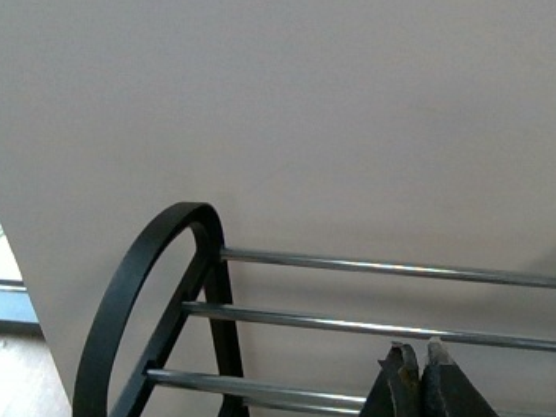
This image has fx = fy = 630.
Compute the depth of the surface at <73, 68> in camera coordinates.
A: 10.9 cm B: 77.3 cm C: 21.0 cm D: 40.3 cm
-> D: 40.3 cm
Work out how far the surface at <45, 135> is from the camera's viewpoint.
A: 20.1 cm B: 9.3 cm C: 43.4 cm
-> C: 43.4 cm
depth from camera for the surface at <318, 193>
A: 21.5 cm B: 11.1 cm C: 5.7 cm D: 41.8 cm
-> D: 41.8 cm
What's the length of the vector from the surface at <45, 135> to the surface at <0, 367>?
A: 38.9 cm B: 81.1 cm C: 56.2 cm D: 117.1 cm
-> B: 81.1 cm
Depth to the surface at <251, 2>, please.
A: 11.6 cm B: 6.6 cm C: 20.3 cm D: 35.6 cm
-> D: 35.6 cm
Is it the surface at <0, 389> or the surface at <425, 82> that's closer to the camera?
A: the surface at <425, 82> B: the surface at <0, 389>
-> A: the surface at <425, 82>
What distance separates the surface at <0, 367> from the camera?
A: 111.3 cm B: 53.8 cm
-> A: 111.3 cm
